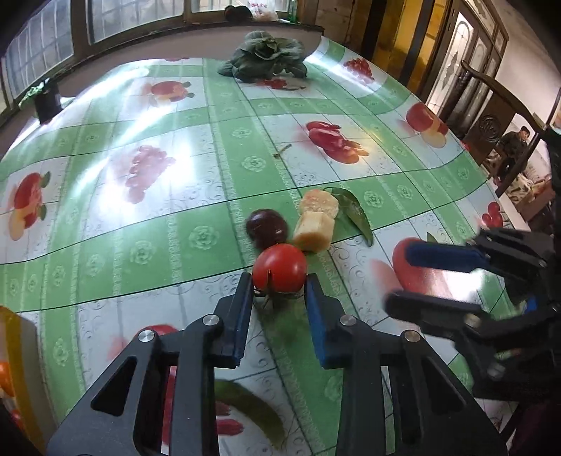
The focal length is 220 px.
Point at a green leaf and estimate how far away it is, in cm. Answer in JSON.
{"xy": [352, 212], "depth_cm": 17.3}
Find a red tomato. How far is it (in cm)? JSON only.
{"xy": [279, 267], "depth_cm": 11.0}
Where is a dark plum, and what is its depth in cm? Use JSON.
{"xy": [265, 227], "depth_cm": 13.6}
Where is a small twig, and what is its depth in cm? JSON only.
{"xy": [282, 150], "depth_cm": 21.6}
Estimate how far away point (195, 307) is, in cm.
12.3
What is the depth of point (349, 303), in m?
0.135
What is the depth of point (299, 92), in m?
0.324
